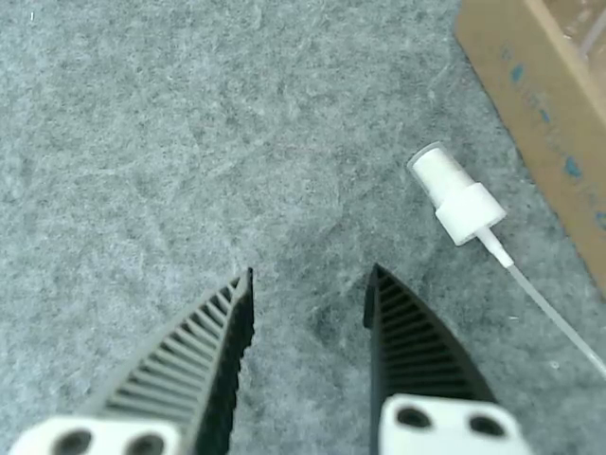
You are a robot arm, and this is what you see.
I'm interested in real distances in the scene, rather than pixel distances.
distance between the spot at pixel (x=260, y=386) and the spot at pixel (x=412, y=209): 9.1 centimetres
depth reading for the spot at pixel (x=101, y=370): 16.7 centimetres
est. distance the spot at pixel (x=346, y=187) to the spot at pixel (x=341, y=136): 2.2 centimetres
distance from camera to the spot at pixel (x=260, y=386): 16.3 centimetres
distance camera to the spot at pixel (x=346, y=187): 17.8 centimetres
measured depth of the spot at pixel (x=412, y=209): 17.5 centimetres
